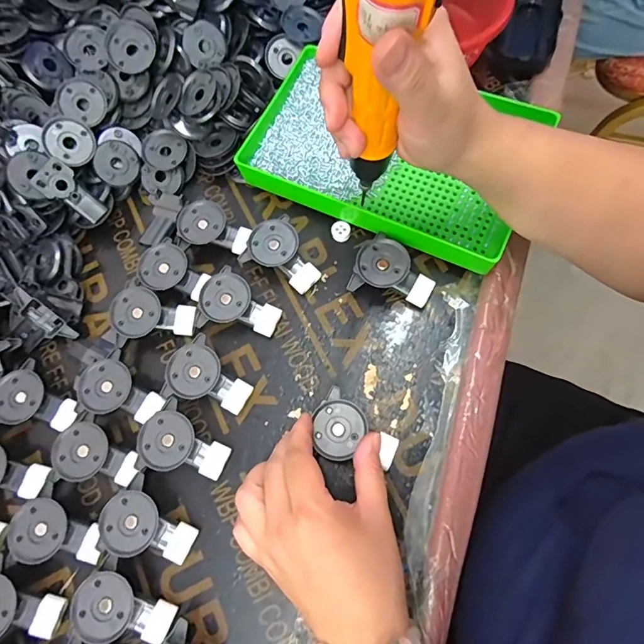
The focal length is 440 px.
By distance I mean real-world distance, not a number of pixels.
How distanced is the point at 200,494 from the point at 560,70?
1.658ft

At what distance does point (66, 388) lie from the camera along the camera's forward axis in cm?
38.7

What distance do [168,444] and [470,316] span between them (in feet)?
0.866

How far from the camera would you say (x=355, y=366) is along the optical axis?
0.365 metres

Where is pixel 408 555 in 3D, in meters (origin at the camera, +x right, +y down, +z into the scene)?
(0.063, 0.168, 0.316)

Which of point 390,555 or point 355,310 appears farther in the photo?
point 355,310

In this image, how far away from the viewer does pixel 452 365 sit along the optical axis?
35.5cm

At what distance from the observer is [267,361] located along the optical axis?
1.230 ft

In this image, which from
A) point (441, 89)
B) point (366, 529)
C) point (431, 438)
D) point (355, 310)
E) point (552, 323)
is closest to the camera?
point (441, 89)

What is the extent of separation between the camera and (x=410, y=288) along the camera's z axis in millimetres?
367

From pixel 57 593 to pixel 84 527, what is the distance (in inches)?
1.99

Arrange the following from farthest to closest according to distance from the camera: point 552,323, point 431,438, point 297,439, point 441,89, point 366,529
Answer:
point 552,323, point 431,438, point 297,439, point 366,529, point 441,89

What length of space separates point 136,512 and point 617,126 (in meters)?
1.004

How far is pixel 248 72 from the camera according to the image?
42.0 cm

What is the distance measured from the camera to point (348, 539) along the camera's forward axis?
10.14 inches

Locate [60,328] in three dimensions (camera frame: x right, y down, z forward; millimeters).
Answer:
(-228, 6, 382)

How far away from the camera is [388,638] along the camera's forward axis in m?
0.252

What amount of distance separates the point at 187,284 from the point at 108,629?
0.259 m

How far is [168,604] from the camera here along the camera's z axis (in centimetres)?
31.6

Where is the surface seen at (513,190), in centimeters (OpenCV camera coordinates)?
(13.1, -9.0, 29.8)

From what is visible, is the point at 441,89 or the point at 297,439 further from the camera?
the point at 297,439

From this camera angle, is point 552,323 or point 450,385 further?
point 552,323

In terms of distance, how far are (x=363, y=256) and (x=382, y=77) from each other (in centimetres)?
16.6
